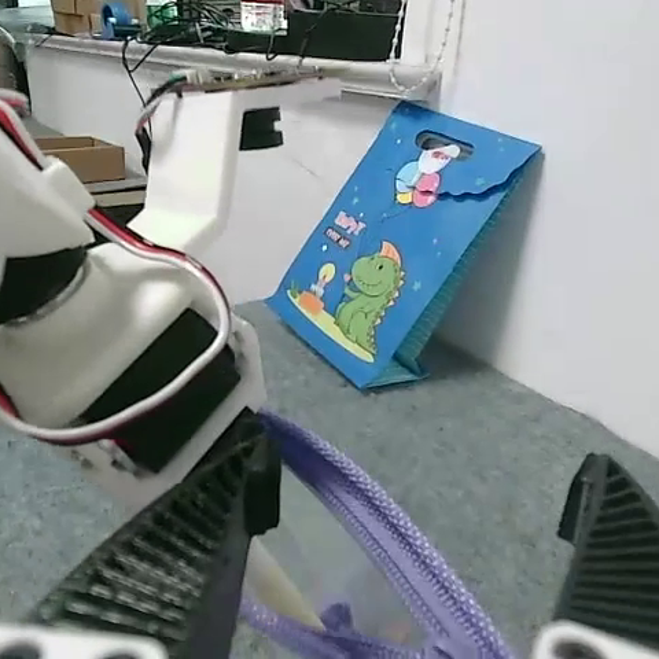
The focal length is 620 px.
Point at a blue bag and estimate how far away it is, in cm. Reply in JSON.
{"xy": [412, 247], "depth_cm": 57.4}
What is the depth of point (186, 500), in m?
0.102
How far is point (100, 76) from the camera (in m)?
1.307
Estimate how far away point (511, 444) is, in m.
0.504
